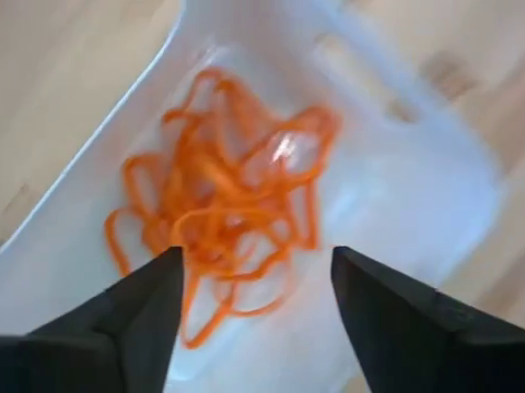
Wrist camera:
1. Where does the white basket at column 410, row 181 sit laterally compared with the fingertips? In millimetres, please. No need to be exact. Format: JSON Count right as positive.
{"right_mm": 100}
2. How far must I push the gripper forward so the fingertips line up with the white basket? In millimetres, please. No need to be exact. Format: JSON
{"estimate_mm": 107}
